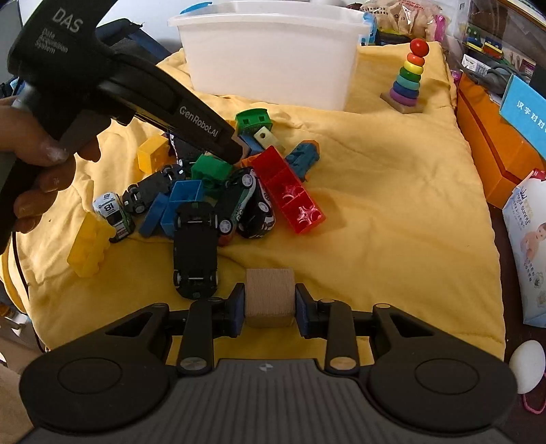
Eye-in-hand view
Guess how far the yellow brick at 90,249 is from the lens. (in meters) 0.167 m
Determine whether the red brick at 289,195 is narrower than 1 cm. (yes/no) No
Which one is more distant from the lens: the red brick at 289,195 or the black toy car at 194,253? The red brick
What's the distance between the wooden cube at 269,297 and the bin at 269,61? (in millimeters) 280 mm
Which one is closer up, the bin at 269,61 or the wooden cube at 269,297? The wooden cube
